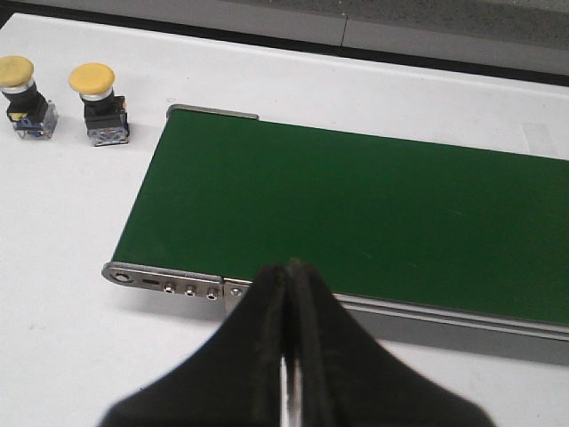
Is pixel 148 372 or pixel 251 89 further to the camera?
pixel 251 89

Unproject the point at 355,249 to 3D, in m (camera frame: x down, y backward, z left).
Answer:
(0.040, -0.311, -0.050)

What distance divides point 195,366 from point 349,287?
0.238 metres

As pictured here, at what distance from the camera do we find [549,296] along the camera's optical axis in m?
0.299

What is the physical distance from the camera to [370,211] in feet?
1.088

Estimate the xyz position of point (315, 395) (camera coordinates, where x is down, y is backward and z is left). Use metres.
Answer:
(0.029, -0.064, -0.004)

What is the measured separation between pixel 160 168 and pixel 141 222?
0.050 m

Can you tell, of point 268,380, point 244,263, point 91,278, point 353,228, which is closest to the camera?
point 268,380

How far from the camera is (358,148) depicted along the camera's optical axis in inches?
14.52

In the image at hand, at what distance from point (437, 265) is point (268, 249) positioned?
11.9 cm

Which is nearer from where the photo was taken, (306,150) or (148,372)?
(148,372)

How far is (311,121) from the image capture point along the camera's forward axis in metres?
0.480

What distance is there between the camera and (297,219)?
32.3 cm

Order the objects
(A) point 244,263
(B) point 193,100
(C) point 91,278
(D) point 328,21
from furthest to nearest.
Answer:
(D) point 328,21, (B) point 193,100, (C) point 91,278, (A) point 244,263

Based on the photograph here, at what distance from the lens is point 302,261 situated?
0.304 metres

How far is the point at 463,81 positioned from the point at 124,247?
0.443 m

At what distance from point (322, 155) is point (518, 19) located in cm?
29.6

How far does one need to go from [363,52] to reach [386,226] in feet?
0.994

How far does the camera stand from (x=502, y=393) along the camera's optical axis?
327mm

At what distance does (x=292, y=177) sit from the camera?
0.346 m

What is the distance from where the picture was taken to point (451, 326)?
0.355 metres

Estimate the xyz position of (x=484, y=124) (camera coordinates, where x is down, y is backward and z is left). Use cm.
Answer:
(-7.8, -49.6, -22.5)

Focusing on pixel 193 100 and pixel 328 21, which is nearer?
pixel 193 100
